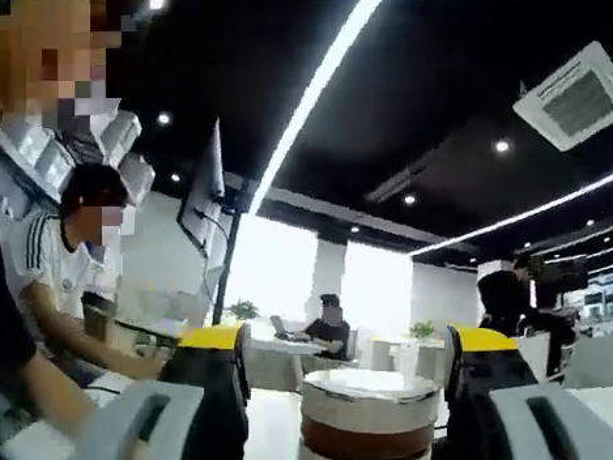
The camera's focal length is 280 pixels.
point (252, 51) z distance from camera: 6.6 ft
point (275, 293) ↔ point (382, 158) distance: 8.5 ft
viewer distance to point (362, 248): 17.3 ft
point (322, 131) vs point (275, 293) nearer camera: point (322, 131)
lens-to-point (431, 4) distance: 4.3 ft
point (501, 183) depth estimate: 9.7 ft
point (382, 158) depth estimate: 10.2 ft
